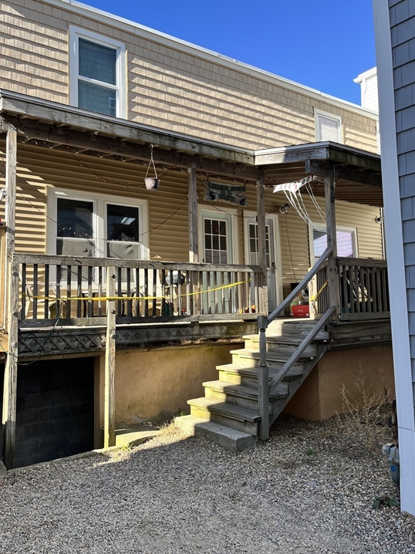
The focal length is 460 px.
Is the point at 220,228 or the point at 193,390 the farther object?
the point at 220,228

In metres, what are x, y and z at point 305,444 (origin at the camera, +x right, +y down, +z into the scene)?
(1.20, 2.04, 5.63)

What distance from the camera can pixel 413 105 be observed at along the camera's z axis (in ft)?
13.0

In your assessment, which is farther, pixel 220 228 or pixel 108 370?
pixel 220 228

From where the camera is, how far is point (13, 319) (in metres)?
5.28

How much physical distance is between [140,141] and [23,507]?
15.7ft

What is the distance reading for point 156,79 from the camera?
894 cm

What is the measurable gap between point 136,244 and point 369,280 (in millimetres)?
4041

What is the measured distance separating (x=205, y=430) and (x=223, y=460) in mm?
687

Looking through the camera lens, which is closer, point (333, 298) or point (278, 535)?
point (278, 535)

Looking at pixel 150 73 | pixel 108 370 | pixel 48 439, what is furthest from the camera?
pixel 150 73

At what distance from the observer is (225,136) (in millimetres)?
9858

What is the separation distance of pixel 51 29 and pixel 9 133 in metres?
3.19

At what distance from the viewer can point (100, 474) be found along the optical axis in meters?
4.87

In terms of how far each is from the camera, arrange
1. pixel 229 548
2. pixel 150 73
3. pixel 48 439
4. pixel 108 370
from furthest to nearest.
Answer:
1. pixel 150 73
2. pixel 48 439
3. pixel 108 370
4. pixel 229 548

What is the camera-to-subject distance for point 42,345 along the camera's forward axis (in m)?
5.62

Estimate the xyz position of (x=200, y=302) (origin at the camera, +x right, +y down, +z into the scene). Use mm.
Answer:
(-114, 400, 7096)

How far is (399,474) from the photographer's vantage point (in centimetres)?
409

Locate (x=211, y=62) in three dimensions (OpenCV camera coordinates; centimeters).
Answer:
(9, -463, 978)

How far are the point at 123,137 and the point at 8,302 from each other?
2.77 meters

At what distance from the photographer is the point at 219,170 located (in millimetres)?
7695

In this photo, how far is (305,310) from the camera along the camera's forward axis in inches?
352

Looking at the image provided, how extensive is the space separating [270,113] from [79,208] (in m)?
5.37
